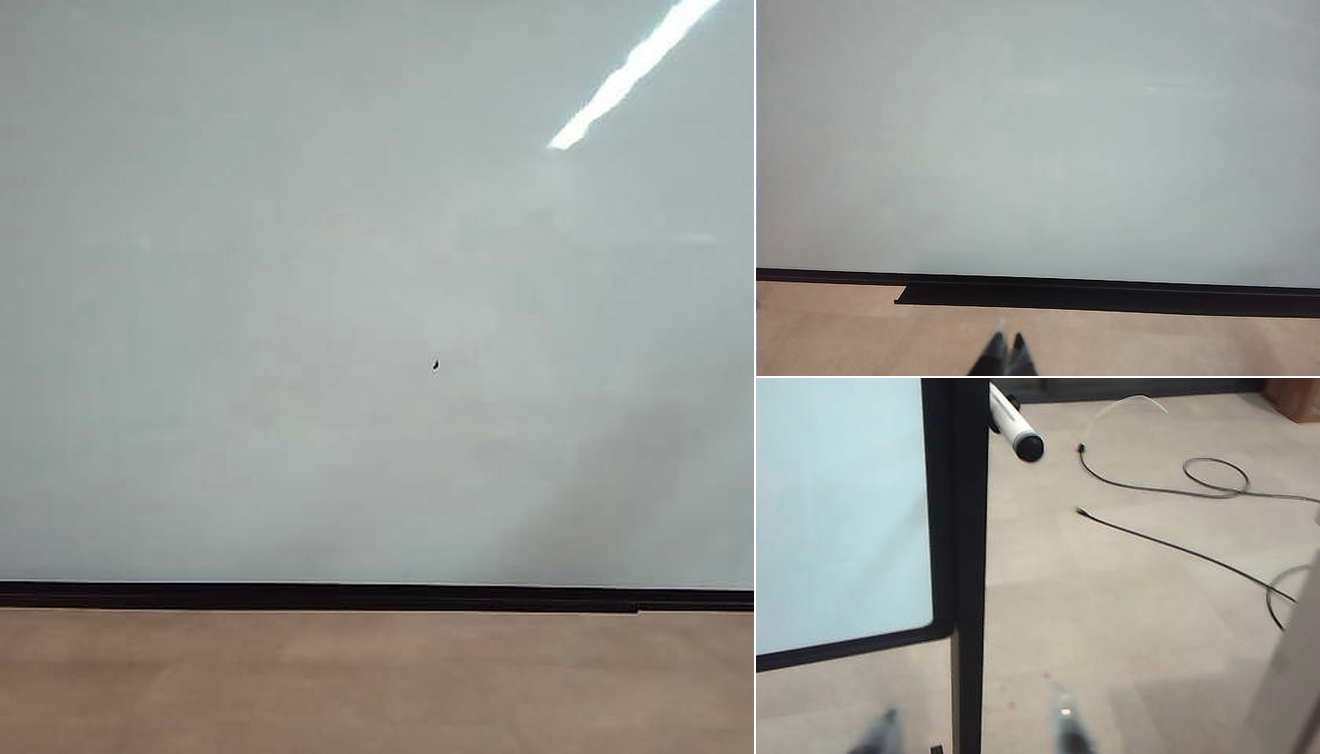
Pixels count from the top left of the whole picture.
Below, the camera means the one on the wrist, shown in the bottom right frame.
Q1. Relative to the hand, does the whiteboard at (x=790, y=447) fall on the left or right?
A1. Left.

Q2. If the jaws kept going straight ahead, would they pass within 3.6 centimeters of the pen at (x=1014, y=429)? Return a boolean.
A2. True

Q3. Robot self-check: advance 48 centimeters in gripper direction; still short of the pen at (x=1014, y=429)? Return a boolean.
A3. False

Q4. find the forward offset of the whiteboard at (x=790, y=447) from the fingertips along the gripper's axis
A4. 7.9 inches.

